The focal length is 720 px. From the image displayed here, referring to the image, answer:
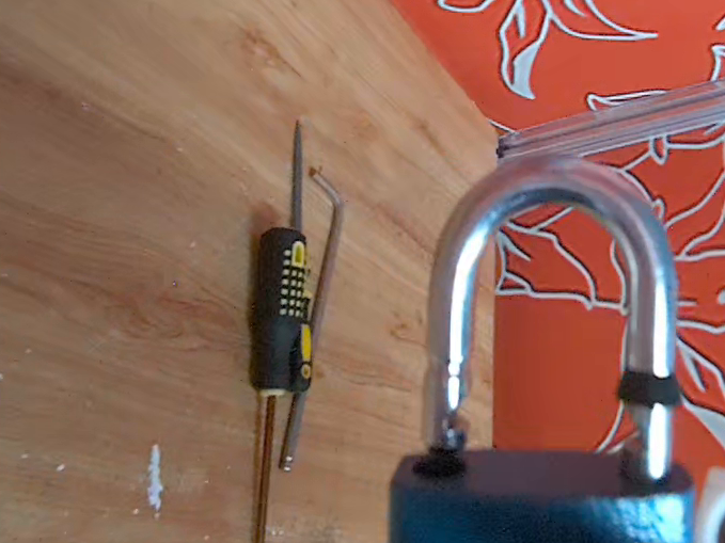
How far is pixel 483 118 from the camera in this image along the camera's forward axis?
2.645 feet

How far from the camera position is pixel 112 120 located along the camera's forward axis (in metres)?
0.409

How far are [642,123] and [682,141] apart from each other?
0.052 metres

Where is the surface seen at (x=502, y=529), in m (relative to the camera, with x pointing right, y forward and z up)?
(0.017, 0.085, -0.028)

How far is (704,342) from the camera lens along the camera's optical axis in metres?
0.687

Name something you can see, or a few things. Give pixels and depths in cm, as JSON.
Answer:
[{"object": "black-and-yellow screwdriver", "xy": [282, 322], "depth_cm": 46.1}, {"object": "silver shackle", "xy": [552, 189], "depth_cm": 8.3}]

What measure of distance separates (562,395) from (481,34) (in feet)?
1.217

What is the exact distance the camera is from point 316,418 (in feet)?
1.657

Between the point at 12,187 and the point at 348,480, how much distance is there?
0.276 metres

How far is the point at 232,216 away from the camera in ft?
1.539

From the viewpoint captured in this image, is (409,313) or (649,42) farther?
(649,42)

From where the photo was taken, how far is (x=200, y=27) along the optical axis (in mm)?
466

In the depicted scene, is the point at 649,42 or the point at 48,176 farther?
the point at 649,42

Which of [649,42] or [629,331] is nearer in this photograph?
[629,331]

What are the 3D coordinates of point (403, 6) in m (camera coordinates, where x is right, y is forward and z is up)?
(0.044, 0.707, 0.249)

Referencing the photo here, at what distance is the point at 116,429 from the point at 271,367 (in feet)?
0.313

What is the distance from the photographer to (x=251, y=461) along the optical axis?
45.6 cm

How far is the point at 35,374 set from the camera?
362 millimetres
